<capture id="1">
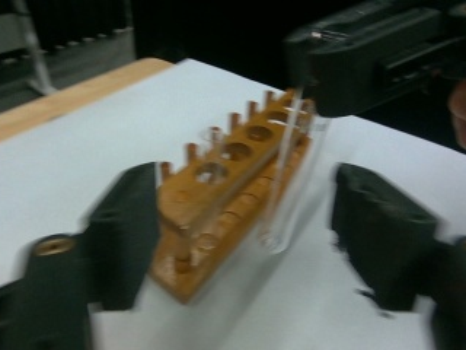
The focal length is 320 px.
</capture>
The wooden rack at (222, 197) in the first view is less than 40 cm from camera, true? Yes.
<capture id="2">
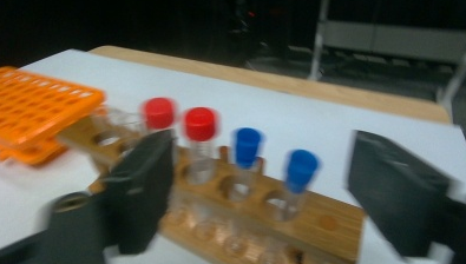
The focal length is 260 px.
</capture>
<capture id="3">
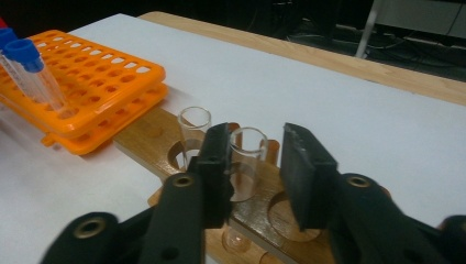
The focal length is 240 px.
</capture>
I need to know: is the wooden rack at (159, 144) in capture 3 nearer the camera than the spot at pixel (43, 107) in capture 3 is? Yes.
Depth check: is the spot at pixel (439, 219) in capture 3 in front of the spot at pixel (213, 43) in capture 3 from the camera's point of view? Yes.
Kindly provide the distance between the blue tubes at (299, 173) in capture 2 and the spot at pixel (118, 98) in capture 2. Roughly 38.9 cm.
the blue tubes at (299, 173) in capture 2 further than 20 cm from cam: No.
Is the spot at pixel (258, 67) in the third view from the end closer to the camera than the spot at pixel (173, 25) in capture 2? Yes.
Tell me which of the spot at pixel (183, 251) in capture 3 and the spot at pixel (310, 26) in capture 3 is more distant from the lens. The spot at pixel (310, 26) in capture 3.
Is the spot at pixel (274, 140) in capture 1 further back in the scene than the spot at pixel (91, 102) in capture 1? No.
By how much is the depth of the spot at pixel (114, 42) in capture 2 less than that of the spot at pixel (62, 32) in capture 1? 43.1 cm.
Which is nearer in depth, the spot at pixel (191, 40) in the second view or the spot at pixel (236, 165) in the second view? The spot at pixel (236, 165) in the second view.
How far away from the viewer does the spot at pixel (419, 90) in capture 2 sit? Roughly 159.3 cm.
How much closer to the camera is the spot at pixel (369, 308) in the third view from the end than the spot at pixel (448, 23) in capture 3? 100.3 cm.
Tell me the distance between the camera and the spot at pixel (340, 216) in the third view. Roughly 6.6 cm.
